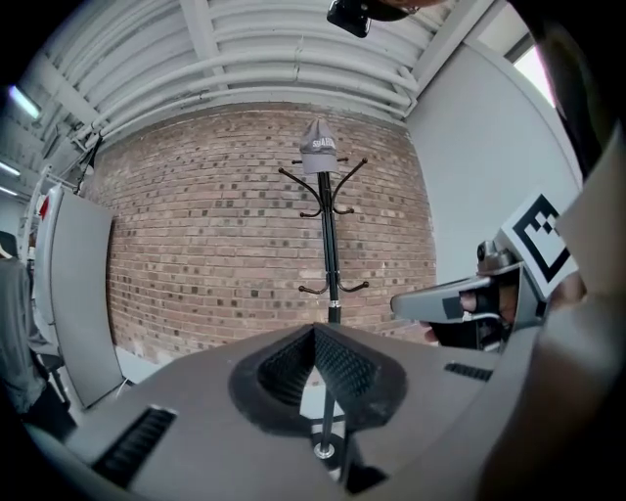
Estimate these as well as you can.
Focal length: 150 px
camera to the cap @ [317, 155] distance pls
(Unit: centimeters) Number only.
45.7

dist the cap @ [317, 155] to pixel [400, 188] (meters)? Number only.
0.934

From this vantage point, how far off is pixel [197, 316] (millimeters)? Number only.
732

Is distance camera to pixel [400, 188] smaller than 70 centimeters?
No.

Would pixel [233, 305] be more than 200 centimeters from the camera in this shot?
No.

